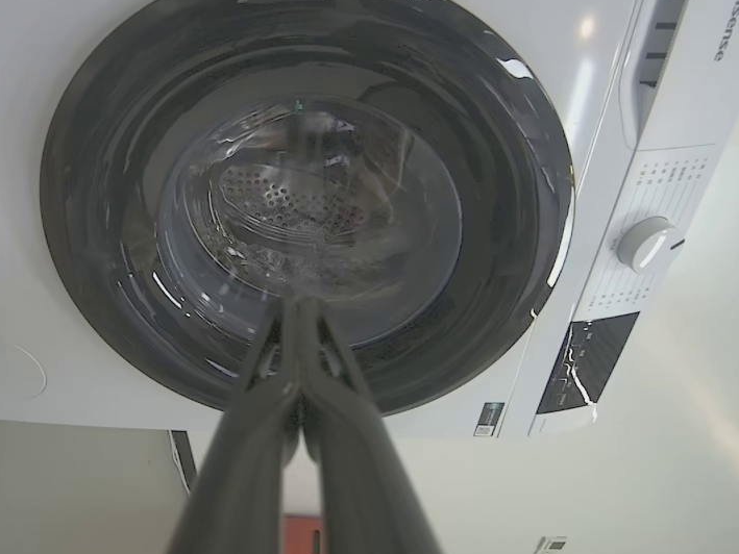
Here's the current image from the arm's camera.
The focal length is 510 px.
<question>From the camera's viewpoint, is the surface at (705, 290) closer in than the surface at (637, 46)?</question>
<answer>No</answer>
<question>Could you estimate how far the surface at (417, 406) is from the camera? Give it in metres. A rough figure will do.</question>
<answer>Approximately 0.63 m</answer>
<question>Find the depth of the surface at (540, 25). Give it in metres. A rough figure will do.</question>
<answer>Approximately 0.43 m</answer>
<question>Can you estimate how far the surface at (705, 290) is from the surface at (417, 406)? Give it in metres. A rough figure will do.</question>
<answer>Approximately 0.39 m</answer>
